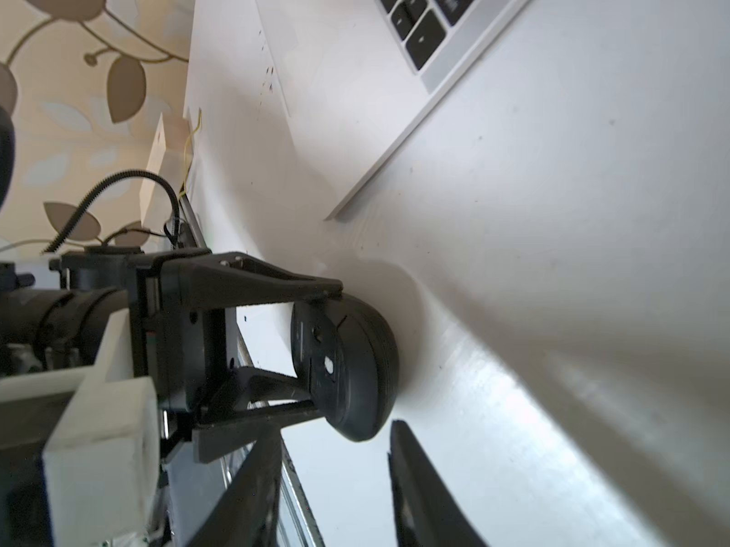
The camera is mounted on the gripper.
Does the laptop at (371, 59) lie closer than 8 centimeters to the tips of the claw?
=> No
